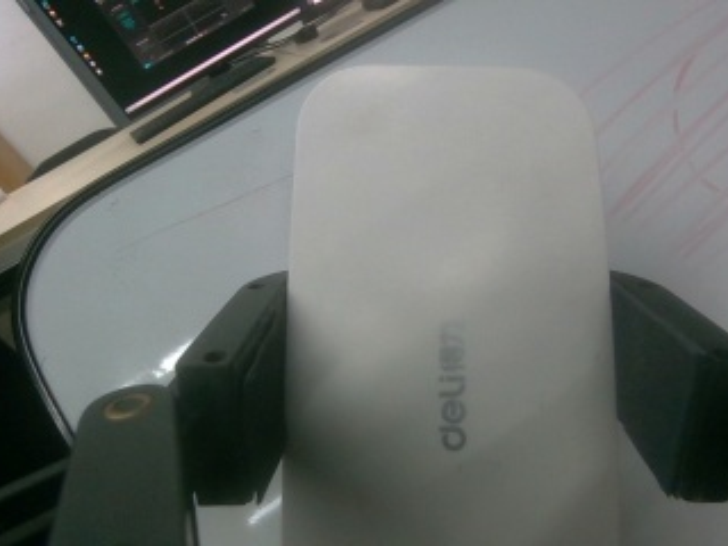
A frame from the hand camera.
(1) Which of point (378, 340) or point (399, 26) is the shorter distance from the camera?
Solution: Point (378, 340)
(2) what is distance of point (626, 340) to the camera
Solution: 8.4 cm
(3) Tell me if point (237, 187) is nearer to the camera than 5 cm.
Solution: No
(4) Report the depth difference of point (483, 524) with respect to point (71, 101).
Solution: -349.4 cm
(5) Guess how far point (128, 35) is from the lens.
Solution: 139.8 cm
